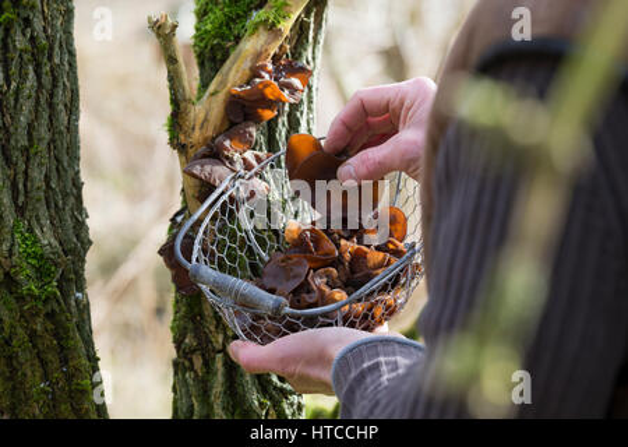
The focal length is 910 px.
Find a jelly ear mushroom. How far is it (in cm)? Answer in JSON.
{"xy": [258, 92], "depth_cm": 90.6}
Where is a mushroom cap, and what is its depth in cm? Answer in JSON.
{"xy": [310, 246], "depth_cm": 89.3}
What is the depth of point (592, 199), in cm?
50.8
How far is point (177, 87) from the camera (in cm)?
91.3
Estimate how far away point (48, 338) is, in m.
0.92
